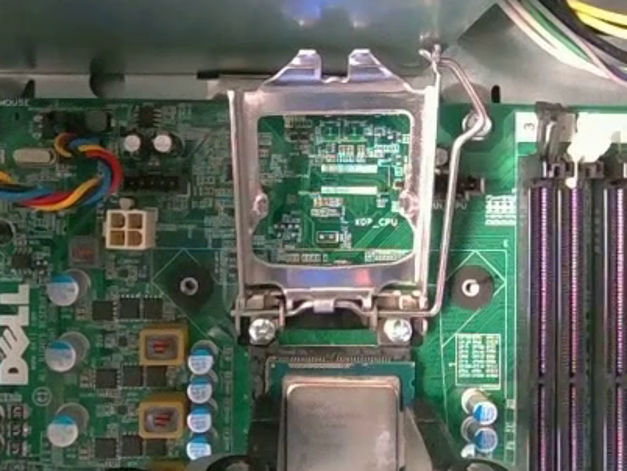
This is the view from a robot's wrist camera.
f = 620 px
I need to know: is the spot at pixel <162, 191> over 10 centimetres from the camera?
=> Yes
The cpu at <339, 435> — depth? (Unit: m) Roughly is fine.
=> ~0.16 metres
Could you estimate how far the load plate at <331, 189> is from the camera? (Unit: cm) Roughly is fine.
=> ~16 centimetres
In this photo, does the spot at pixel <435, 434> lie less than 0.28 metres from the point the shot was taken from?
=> Yes
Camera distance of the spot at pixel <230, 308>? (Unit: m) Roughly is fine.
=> ~0.16 metres
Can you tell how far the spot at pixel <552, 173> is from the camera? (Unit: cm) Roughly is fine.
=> ~16 centimetres
